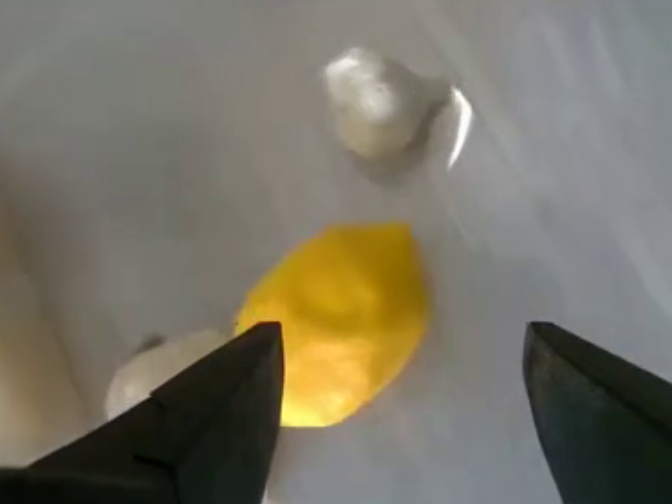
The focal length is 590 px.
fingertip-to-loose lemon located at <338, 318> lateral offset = 0.6 inches left
